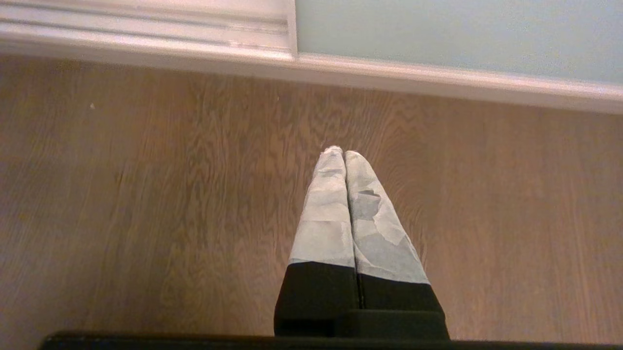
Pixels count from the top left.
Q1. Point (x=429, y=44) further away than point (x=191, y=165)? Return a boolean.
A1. False

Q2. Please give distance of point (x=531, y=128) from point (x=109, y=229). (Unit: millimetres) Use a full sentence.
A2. The vector from point (x=531, y=128) to point (x=109, y=229) has a length of 944 mm.

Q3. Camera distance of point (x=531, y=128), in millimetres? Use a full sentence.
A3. From the viewpoint of this photo, point (x=531, y=128) is 712 mm away.

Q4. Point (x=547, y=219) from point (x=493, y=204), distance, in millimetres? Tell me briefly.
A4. Going straight from point (x=547, y=219) to point (x=493, y=204) covers 126 mm.

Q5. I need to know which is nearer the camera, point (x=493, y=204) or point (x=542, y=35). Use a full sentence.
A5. Between point (x=493, y=204) and point (x=542, y=35), the one that comes first in depth is point (x=542, y=35).

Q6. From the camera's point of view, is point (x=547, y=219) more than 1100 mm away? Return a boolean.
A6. False

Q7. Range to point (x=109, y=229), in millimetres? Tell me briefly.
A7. The camera's distance to point (x=109, y=229) comes out to 631 mm.

